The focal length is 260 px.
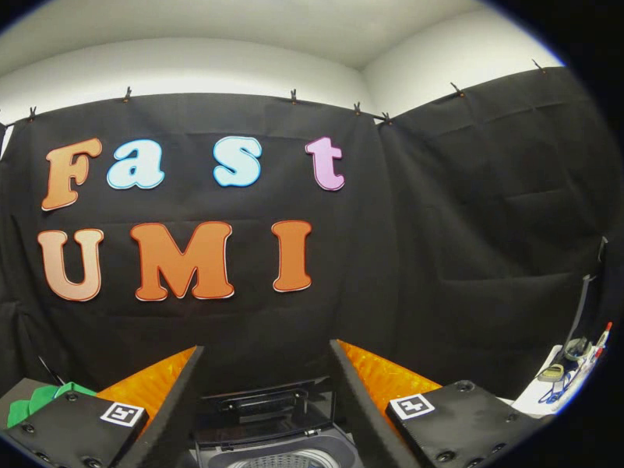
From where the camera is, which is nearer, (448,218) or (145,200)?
(145,200)

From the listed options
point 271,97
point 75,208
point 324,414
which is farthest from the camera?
point 271,97

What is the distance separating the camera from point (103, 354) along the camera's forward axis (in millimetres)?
678

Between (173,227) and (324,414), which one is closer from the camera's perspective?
(324,414)

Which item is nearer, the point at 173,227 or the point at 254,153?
the point at 173,227

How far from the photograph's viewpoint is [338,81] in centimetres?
191.6

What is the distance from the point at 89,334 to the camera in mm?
668

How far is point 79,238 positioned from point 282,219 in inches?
33.52

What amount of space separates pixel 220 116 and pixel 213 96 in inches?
6.33

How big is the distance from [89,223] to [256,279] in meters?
0.734

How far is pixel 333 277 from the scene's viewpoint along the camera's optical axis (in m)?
1.094

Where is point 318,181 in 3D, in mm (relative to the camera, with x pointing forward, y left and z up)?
(1140, -34, 275)

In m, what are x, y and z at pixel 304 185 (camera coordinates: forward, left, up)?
(1.105, 0.029, 0.243)

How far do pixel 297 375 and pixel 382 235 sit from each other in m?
0.865

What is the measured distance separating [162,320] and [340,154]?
3.841 feet

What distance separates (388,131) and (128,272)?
5.335 ft

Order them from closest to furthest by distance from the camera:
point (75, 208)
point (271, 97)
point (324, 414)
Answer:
point (324, 414) < point (75, 208) < point (271, 97)

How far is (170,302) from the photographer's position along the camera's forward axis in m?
0.819

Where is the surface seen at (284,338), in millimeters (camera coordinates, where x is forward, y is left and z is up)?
(975, 99, -496)

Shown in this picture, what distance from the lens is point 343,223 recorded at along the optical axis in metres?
1.161

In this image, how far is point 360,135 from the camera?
4.383 ft

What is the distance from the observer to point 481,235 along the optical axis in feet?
3.320

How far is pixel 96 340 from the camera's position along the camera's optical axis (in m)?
0.677
